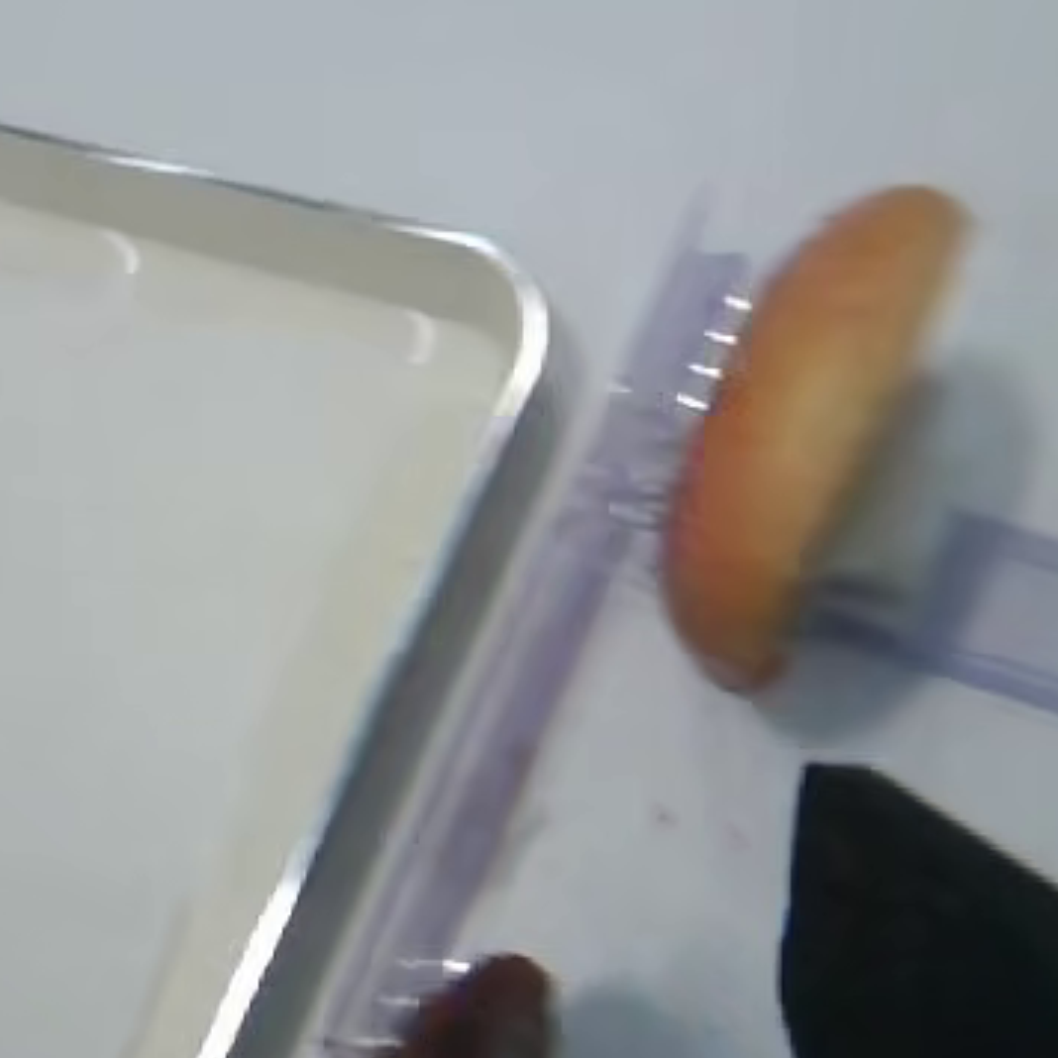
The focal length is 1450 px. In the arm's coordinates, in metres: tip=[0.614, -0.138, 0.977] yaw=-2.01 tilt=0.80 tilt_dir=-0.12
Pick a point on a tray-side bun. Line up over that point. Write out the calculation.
Tray-side bun: at (821, 367)
Where the gripper would land: (608, 1018)
Offset right in the image ~ 0.050 m
Offset up in the image ~ 0.090 m
Image right, in the arm's axes = (cos(yaw), sin(yaw)) = (cos(-2.01), sin(-2.01)) = (-0.425, -0.905)
Image up, in the arm's axes = (-sin(yaw), cos(yaw)) = (0.905, -0.425)
Move = offset right * image right + offset up * image up = 0.050 * (-0.425, -0.905) + 0.090 * (0.905, -0.425) = (0.060, -0.084) m
Goal = tip + move = (0.614, -0.138) + (0.060, -0.084) = (0.674, -0.222) m
Length of the move = sqrt(0.060**2 + (-0.084)**2) = 0.103 m
Lined up already (within 0.02 m)? 0.103 >= 0.02, so no
